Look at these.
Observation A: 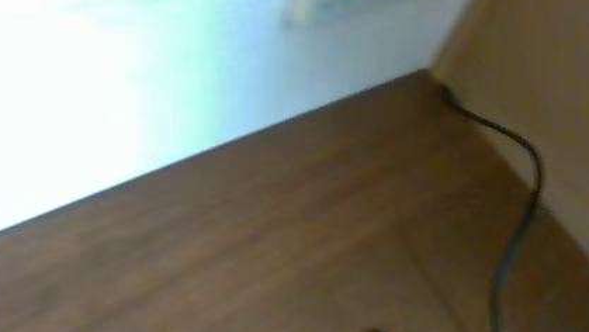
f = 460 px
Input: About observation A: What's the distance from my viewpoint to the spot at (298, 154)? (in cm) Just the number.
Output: 46.7
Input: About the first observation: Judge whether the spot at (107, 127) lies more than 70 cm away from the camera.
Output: no
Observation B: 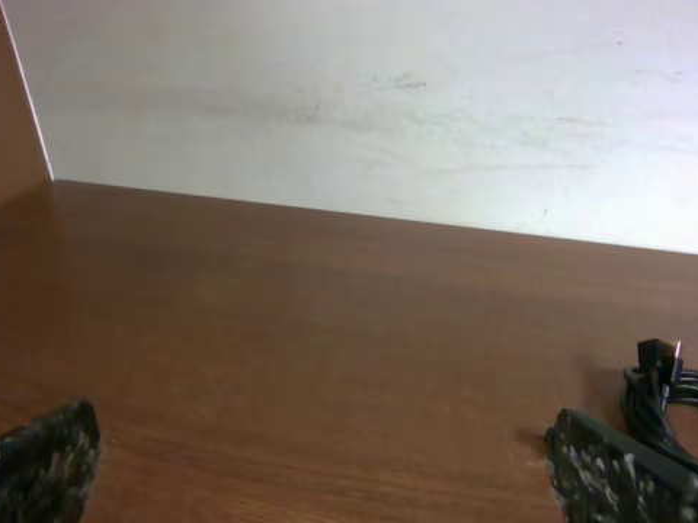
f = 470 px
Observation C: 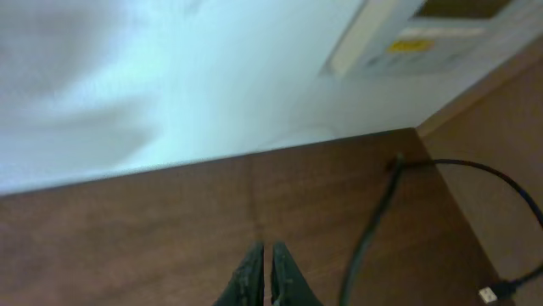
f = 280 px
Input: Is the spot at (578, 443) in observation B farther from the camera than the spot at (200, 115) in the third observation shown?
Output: no
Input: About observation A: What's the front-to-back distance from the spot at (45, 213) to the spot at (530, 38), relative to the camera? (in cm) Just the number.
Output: 8.0
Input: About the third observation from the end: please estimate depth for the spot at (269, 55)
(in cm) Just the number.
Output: 38.4
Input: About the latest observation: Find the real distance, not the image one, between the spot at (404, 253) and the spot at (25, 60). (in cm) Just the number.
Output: 36.9
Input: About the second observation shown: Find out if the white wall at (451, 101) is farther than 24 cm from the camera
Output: yes
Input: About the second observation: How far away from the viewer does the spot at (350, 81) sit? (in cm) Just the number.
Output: 56.0
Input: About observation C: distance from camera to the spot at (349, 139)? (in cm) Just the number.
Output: 37.2
